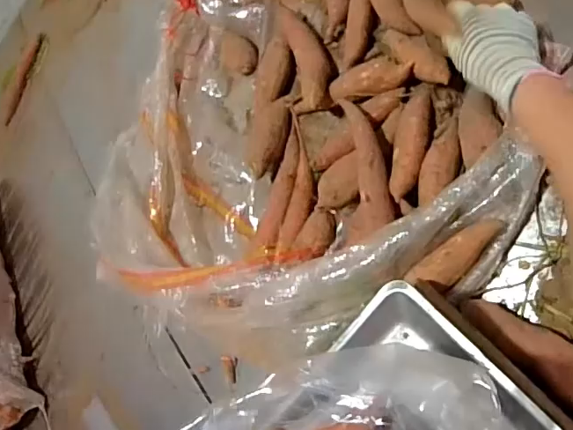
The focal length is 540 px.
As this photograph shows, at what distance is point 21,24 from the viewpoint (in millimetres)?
1276

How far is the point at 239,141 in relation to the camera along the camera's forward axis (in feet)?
2.382

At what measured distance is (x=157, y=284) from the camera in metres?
0.660

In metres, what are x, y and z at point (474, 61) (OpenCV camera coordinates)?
(0.171, -0.141, 0.461)

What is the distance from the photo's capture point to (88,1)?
107.9 cm

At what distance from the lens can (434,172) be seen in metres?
0.517

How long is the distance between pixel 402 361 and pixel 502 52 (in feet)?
0.933

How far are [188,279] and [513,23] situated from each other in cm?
44.0

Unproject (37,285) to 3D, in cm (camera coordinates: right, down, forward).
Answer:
(-48.0, 13.5, 95.3)

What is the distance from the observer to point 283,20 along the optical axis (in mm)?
697

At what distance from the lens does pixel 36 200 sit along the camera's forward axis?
1.021 m

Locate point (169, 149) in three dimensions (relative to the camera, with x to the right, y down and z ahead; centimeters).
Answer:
(-16.7, -9.2, 75.9)

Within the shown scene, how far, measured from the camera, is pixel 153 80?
799 millimetres

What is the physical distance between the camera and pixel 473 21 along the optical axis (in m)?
0.468
